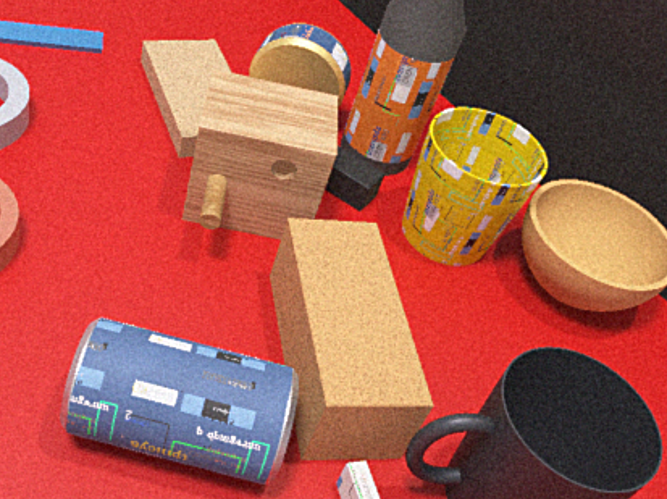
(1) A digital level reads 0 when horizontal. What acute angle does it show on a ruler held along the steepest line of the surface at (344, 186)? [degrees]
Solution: 89
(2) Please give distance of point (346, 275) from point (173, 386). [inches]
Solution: 5.6
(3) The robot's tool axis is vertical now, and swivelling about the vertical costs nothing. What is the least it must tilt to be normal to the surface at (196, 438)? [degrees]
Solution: 66
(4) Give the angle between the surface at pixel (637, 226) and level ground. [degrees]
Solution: 80
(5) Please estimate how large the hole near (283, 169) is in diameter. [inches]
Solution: 0.7
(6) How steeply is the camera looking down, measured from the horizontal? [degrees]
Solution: 44
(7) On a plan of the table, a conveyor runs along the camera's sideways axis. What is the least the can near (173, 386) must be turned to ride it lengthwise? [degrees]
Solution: 6
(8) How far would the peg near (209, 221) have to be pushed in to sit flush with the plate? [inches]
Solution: 1.6
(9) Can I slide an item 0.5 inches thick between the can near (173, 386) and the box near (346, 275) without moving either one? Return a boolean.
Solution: False
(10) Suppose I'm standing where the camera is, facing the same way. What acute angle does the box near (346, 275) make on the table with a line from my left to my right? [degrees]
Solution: 79
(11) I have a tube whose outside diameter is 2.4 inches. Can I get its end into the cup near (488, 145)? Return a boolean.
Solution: True
